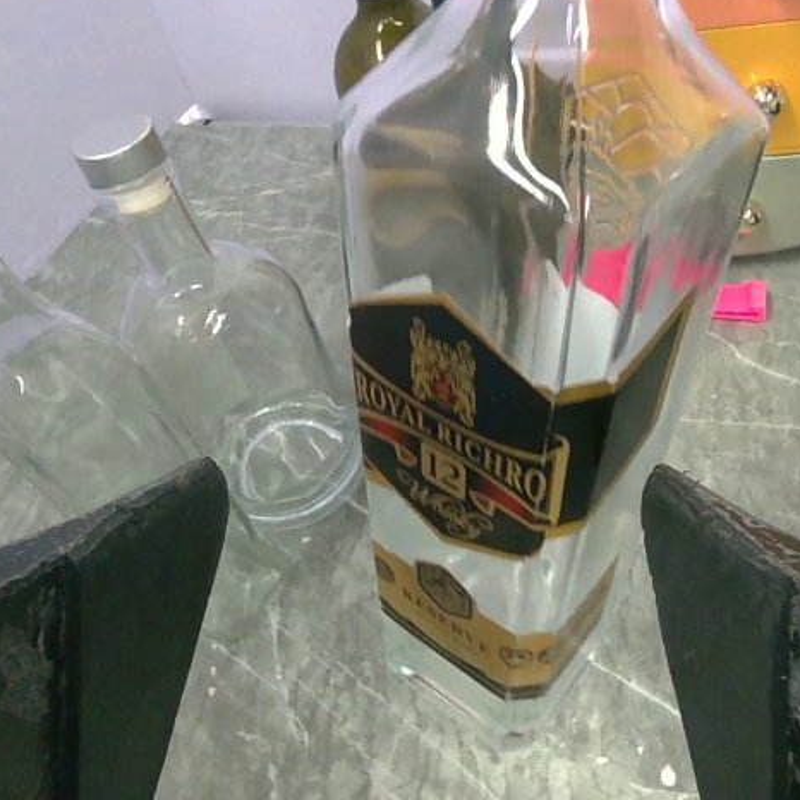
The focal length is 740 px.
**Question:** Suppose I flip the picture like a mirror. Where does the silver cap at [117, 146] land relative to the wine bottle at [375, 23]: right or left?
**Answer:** right

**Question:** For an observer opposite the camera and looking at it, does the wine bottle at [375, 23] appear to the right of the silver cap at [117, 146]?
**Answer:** no

